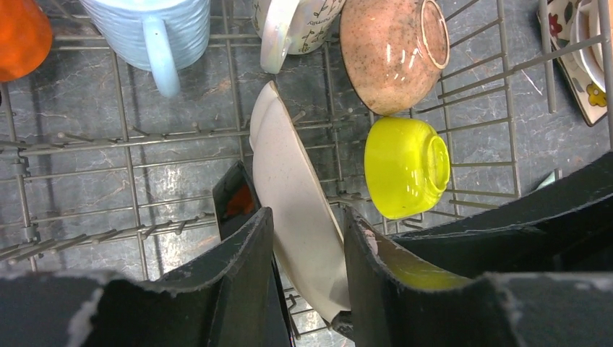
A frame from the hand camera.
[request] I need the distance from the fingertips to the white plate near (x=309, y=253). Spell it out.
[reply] one inch
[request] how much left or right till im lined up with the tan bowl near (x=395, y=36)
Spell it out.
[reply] three inches right
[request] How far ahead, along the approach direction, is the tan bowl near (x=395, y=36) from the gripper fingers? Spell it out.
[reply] seven inches
